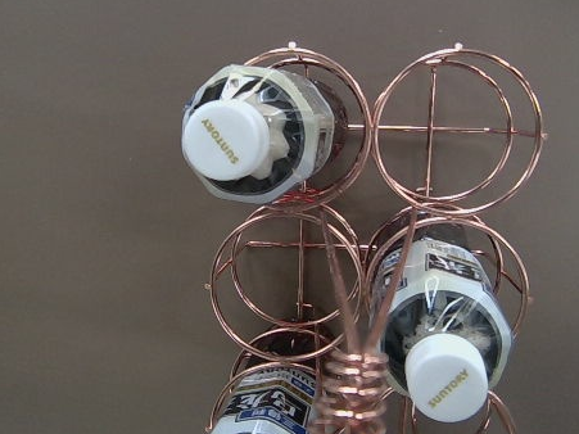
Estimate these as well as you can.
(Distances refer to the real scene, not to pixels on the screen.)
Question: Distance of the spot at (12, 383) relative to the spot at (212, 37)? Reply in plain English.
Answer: I'd say 0.310m.

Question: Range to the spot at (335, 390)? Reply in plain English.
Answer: It's roughly 0.178m from the lens.

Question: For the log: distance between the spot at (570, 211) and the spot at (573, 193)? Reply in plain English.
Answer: Just about 0.013m.

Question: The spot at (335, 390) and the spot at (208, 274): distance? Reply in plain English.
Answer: Around 0.281m.

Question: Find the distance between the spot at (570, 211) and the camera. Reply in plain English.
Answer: Roughly 0.427m from the viewpoint.

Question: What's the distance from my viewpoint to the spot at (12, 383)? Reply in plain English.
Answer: That's 0.472m.

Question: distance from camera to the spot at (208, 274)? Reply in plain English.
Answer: Depth: 0.449m.

